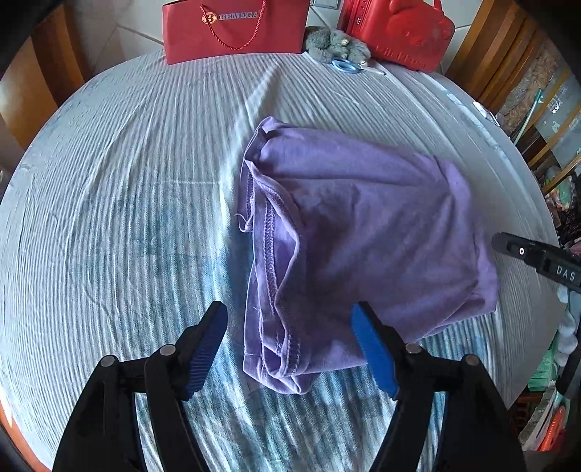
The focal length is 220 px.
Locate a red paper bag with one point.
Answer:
(232, 28)

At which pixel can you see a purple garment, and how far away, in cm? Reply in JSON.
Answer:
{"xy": [356, 232], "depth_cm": 15.5}

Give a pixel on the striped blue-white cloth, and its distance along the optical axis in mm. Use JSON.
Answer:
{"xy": [127, 217], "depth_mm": 167}

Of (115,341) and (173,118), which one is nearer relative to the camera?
(115,341)

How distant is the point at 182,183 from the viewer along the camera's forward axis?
18.5 cm

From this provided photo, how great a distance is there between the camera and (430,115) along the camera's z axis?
30.0cm

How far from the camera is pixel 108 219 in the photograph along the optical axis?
163mm

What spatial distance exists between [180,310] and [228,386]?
0.214 ft

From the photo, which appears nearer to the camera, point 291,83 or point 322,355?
point 322,355

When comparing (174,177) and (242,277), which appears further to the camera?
(174,177)

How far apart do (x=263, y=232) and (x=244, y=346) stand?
0.261ft

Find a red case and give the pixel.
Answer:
[395, 32]

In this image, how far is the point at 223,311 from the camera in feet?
0.355

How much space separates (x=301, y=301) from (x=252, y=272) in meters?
0.047

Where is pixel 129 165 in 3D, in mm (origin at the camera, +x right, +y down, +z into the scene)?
(-172, -88, 187)

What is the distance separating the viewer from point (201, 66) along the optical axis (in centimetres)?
27.9

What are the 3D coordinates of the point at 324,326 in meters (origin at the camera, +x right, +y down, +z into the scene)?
(0.022, 0.049, 0.131)

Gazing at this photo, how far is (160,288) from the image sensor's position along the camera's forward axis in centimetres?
15.0

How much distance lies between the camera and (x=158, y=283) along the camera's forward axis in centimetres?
15.1

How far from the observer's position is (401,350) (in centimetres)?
7.2

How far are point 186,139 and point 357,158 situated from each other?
7.03 inches

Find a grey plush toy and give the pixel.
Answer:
(337, 43)
